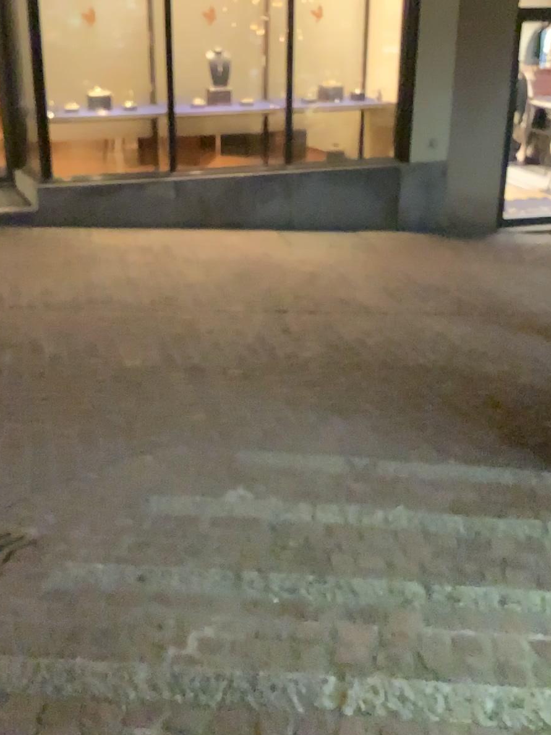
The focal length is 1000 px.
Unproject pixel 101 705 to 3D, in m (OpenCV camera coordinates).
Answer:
(-0.41, 0.81, 2.36)

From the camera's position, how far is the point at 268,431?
4569mm

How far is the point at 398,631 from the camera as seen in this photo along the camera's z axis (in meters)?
2.75

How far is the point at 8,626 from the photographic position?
2.75 meters

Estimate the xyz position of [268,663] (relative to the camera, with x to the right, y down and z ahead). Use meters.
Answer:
(-0.02, 0.77, 2.57)

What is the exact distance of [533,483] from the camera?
13.5 ft

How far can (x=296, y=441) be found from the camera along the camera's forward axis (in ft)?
14.7

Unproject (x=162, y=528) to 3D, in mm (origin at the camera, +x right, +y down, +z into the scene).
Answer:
(-396, 565, 3465)

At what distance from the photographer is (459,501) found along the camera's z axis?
385cm

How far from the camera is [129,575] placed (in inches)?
122

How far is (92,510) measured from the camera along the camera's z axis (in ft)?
11.8

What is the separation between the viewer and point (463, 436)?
4.70 metres
